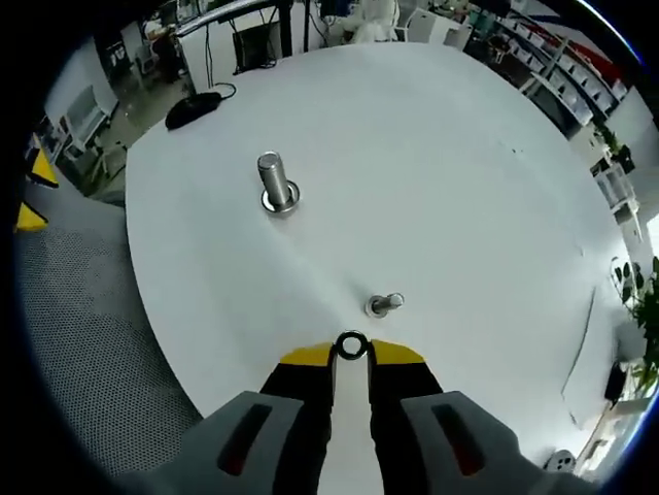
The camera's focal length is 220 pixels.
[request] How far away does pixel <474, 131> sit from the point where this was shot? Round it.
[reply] approximately 29 centimeters
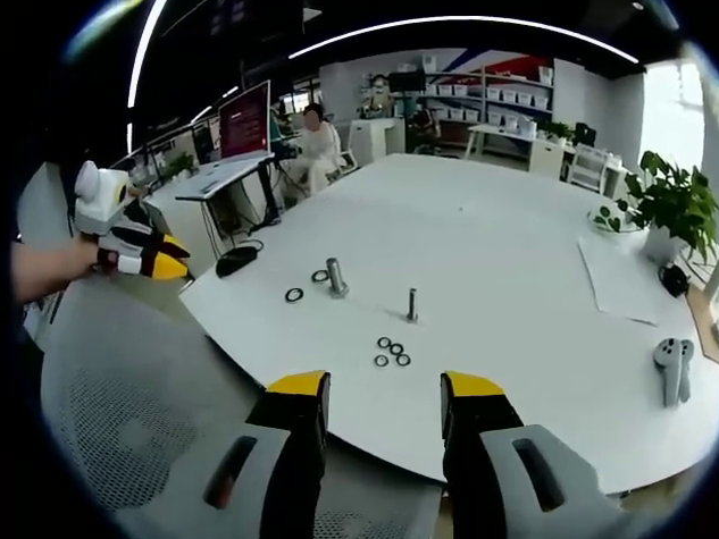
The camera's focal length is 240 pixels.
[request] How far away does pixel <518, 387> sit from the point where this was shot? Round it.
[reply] approximately 22 centimeters
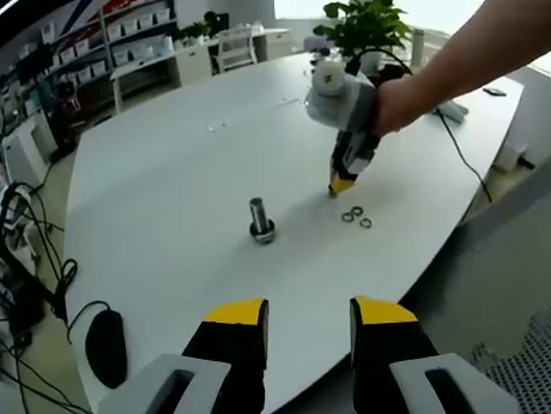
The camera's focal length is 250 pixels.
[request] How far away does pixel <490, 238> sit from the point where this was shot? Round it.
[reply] approximately 26 centimeters
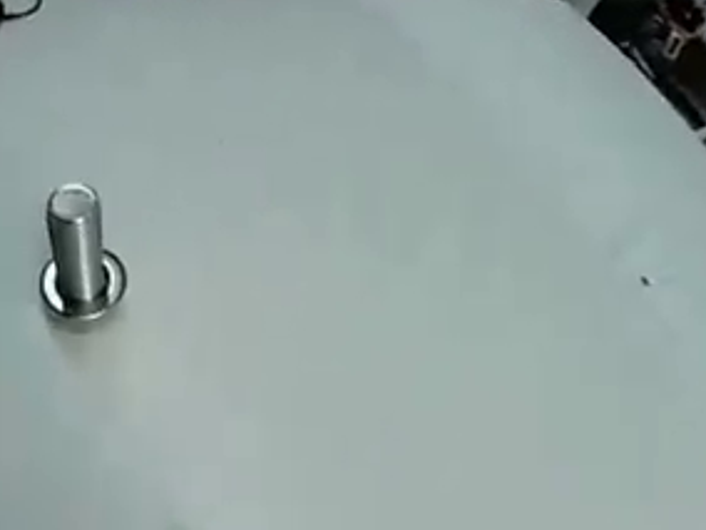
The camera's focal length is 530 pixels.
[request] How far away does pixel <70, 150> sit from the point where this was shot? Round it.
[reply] approximately 25 centimeters
